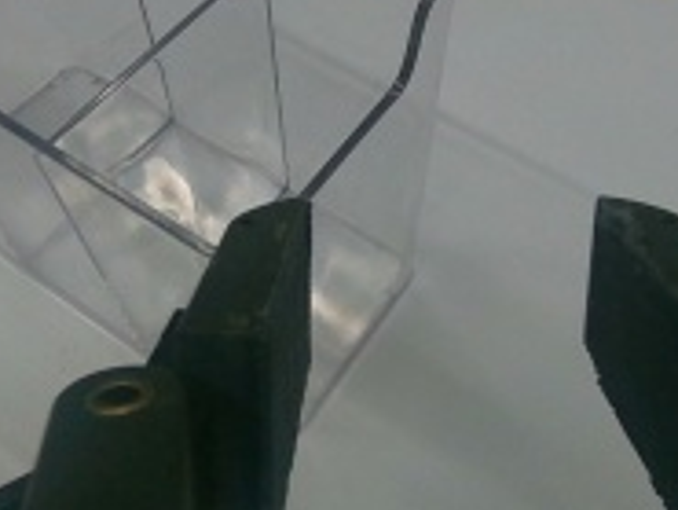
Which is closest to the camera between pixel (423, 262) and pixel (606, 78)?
Pixel (423, 262)
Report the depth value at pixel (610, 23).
25.7 cm
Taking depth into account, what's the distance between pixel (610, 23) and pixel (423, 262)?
11.3 cm
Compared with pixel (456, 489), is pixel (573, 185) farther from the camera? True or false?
True
